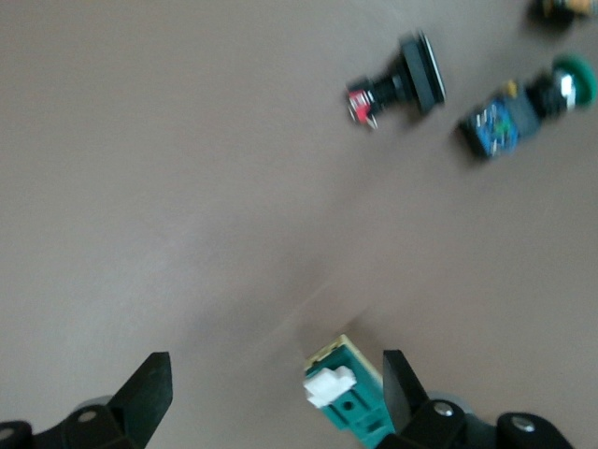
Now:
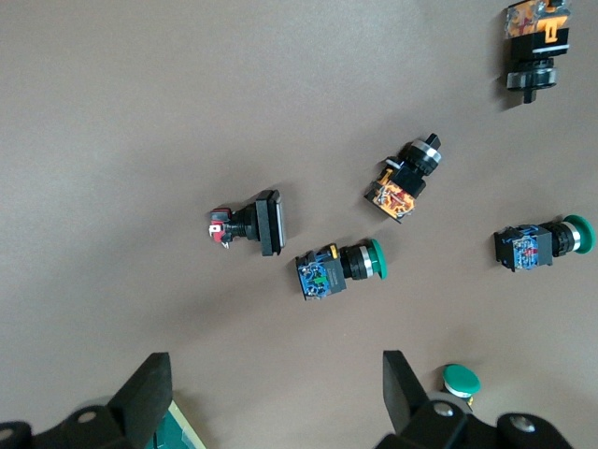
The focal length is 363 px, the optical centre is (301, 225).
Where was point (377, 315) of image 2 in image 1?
[539, 260]
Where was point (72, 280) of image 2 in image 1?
[212, 229]
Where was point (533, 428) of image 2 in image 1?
on the gripper
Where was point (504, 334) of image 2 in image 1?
out of view
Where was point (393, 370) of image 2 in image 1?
on the gripper
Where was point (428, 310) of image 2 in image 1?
out of view
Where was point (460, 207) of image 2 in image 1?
out of view
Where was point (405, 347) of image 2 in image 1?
[580, 301]
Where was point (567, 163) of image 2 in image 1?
out of view
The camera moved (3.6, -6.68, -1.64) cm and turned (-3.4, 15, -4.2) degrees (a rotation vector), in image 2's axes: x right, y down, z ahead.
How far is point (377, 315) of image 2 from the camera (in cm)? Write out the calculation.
Same point in image 1: (539, 260)
Lens distortion: small
Without the rotation = (539, 260) rotated by (3.4, -15, 4.2) degrees = (418, 247)
Shift in y = 247 - 315 = -68 px
Pixels from centre = 247 - 225 = 22 px
Depth = (focal length * move down - pixels from centre * move ahead) / shift = (363 * (-6.68) - 22 * (-1.64)) / (-68) = (-2424.84 - (-36.08)) / (-68) = -2388.76 / (-68) = 35.1 cm
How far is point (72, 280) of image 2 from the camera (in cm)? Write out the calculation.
Same point in image 1: (212, 229)
Lens distortion: small
Without the rotation = (212, 229) rotated by (3.4, -15, 4.2) degrees = (102, 196)
Shift in y = 196 - 280 = -84 px
Pixels from centre = 196 - 225 = -29 px
Depth = (focal length * move down - pixels from centre * move ahead) / shift = (363 * (-6.68) - (-29) * (-1.64)) / (-84) = (-2424.84 - 47.56) / (-84) = -2472.4 / (-84) = 29.4 cm
